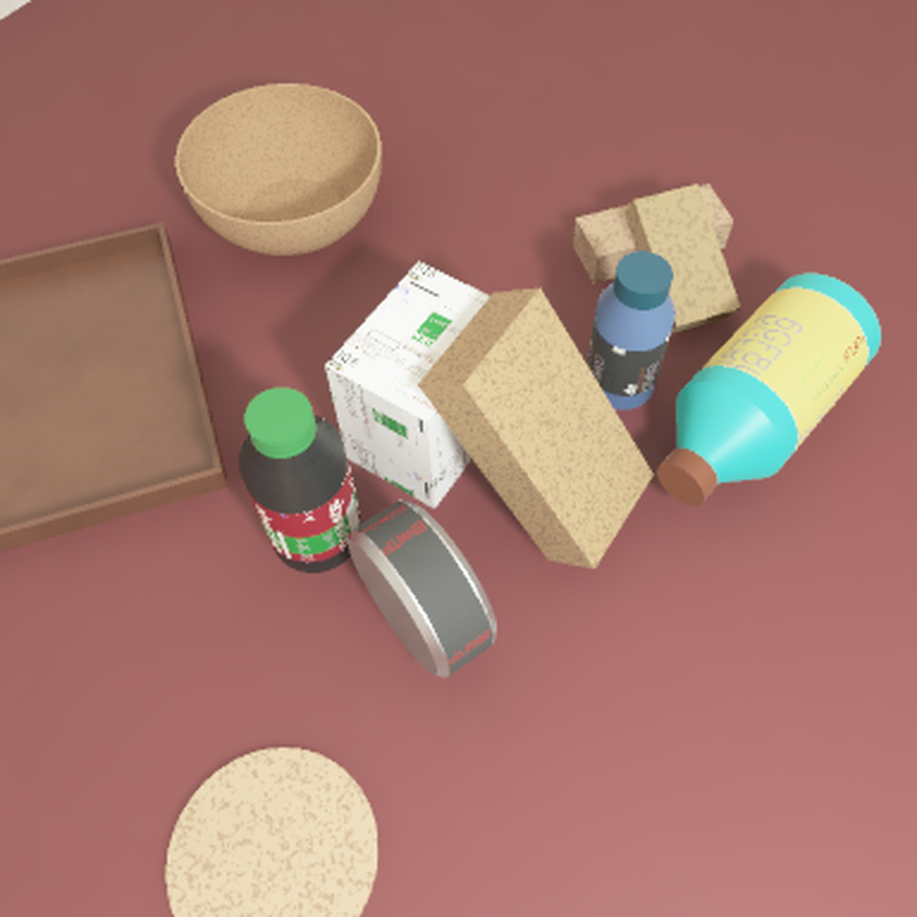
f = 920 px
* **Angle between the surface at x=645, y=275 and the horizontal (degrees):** 0
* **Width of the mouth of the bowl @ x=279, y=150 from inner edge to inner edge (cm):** 12.6
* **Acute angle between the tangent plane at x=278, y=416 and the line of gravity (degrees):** 90
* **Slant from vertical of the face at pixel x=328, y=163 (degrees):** 44
